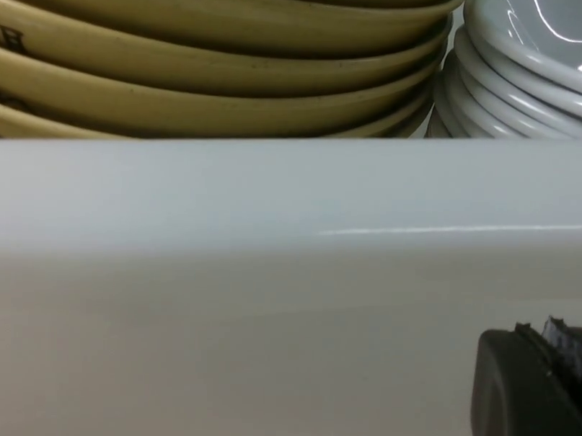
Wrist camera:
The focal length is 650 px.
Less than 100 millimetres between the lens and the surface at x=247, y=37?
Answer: nope
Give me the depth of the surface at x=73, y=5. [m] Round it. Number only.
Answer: 0.18
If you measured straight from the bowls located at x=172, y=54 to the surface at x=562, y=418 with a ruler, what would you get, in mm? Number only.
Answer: 136
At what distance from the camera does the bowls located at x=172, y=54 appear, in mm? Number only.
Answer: 179
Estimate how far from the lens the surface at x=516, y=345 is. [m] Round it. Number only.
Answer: 0.11
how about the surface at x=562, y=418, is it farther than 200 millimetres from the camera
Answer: nope
